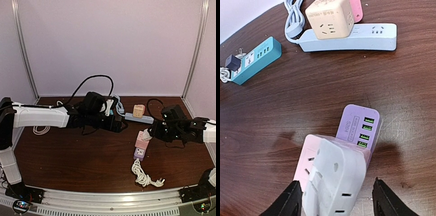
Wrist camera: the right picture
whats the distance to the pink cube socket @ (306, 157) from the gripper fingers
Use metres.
0.056 metres.
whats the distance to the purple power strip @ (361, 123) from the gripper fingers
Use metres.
0.108 metres.
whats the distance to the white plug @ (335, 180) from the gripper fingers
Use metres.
0.008 metres.
